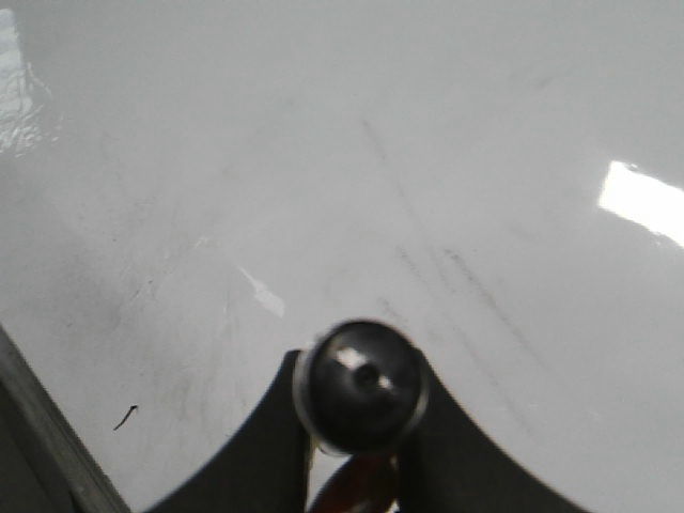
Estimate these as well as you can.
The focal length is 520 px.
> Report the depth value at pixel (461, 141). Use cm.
Roughly 28.6 cm from the viewpoint.
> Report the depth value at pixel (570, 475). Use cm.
Roughly 22.4 cm from the viewpoint.
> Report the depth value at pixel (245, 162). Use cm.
Roughly 34.1 cm from the viewpoint.
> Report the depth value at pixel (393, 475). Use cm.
Roughly 8.8 cm from the viewpoint.
